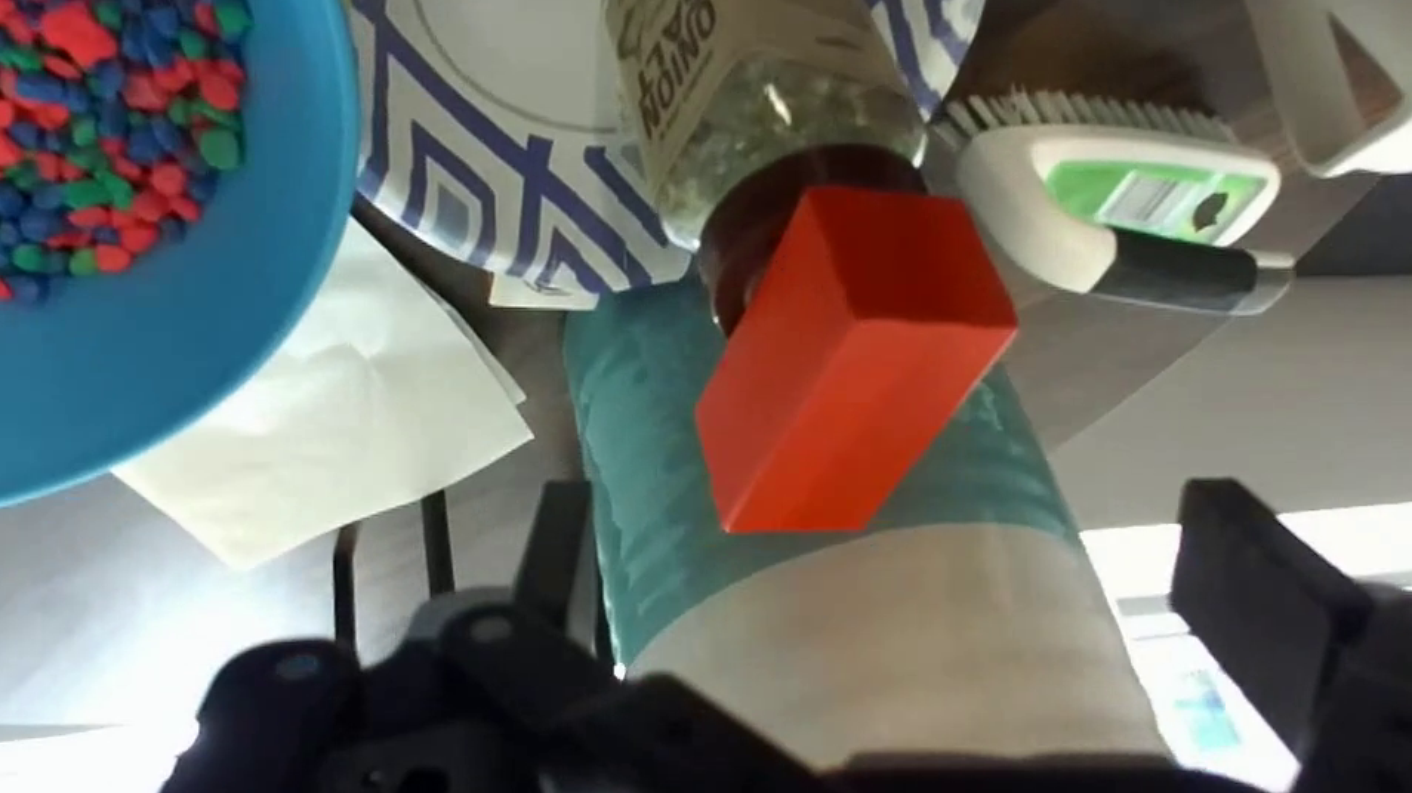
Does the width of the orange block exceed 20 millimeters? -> Yes
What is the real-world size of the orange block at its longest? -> around 65 millimeters
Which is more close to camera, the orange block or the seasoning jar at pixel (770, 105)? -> the orange block
